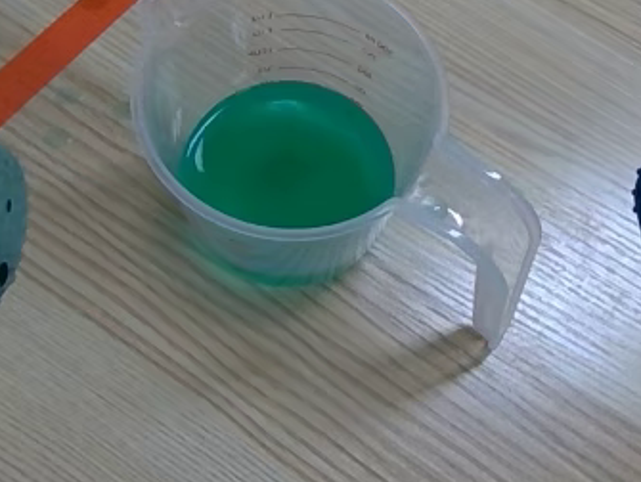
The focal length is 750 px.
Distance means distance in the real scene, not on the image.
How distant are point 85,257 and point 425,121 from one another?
0.14 m

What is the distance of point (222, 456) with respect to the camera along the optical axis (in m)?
0.27

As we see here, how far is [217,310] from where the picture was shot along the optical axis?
0.939 ft

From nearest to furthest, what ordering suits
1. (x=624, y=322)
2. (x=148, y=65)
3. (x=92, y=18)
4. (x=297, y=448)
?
(x=148, y=65), (x=297, y=448), (x=624, y=322), (x=92, y=18)

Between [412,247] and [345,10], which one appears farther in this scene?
[412,247]

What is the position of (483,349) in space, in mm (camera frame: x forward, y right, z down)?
(287, 62, 41)

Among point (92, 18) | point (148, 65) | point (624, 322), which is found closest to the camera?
point (148, 65)

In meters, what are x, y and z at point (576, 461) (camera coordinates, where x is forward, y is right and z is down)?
(0.274, 0.093, 0.080)

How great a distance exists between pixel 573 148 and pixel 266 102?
0.446ft

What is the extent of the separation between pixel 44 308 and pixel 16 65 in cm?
10.7

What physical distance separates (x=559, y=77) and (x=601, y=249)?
0.277 ft

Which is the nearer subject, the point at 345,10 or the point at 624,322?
the point at 345,10

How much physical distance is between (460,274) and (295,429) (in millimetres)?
85

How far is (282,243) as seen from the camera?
0.739 feet

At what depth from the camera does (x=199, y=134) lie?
0.29 meters

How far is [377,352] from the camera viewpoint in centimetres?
28.5

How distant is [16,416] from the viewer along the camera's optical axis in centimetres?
27.1

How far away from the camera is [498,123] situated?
322 mm

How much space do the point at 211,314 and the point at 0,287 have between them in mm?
173

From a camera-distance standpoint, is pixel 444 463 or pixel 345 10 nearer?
pixel 345 10

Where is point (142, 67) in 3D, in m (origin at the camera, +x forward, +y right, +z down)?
(0.224, -0.052, -0.052)

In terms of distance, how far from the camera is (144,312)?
0.28 metres

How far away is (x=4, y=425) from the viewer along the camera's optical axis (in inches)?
10.64
